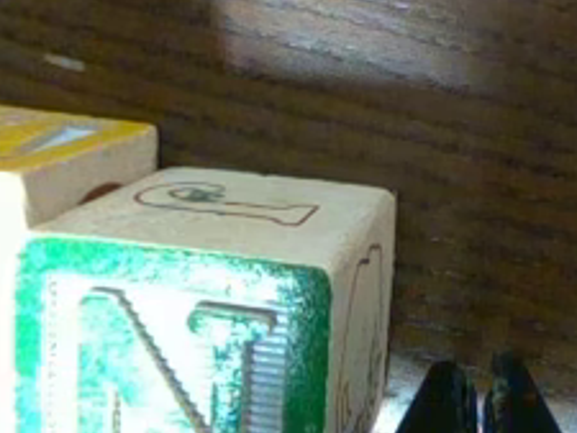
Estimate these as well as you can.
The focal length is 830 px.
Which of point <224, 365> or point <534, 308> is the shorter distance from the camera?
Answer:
point <224, 365>
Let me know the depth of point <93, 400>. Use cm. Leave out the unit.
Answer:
8.2
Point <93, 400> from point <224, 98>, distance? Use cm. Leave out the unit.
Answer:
3.9
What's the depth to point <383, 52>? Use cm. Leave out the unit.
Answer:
9.6
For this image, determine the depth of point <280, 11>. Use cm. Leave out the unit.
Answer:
9.9
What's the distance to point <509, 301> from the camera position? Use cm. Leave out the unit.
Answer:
9.9
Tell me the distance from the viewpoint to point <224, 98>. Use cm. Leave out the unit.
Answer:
10.4
